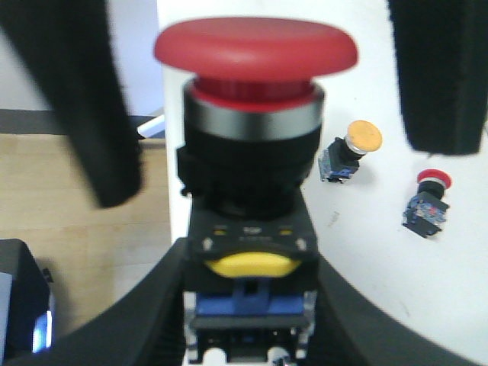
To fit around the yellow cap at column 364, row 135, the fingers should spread 3.5 cm.
